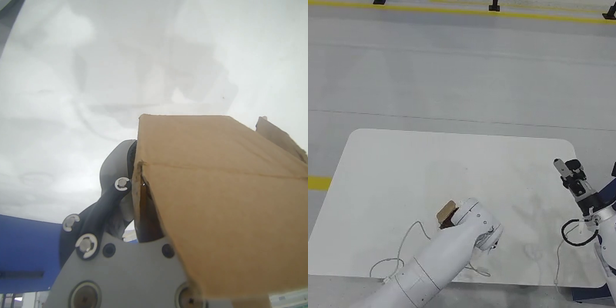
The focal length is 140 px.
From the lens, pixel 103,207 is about 2.9 inches away.
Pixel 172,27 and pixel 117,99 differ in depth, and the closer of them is pixel 172,27.
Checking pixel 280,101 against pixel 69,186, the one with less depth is pixel 280,101.
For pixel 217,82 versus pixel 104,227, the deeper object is pixel 217,82.
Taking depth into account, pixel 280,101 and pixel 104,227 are 10.9 inches apart.
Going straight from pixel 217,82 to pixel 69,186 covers 12.2 inches.
